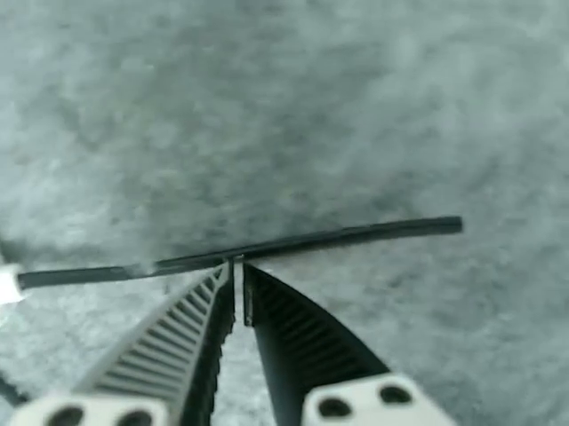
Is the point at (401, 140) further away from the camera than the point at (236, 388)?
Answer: no
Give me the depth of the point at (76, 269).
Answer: Estimated at 5.2 inches.
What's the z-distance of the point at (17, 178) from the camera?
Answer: About 4.8 inches.
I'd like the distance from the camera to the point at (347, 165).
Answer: It's about 4.6 inches away.
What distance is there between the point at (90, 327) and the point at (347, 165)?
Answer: I'd say 4.0 inches.
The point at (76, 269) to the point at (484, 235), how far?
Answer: It's about 5.1 inches.
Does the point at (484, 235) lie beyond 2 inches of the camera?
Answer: yes
